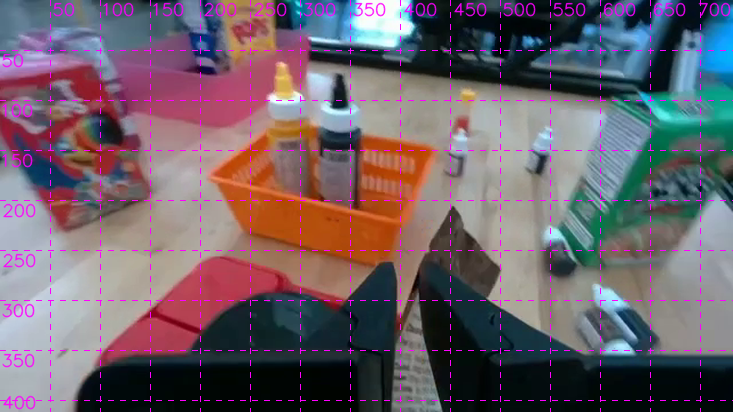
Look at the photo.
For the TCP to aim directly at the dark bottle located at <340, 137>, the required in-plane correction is thirty-two millimetres to the left and eleven millimetres up.
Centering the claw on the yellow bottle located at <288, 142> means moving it seventy-six millimetres to the left and five millimetres up.
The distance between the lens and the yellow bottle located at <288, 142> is two hundred ninety-five millimetres.
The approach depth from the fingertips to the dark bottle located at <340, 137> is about one hundred eighty-one millimetres.
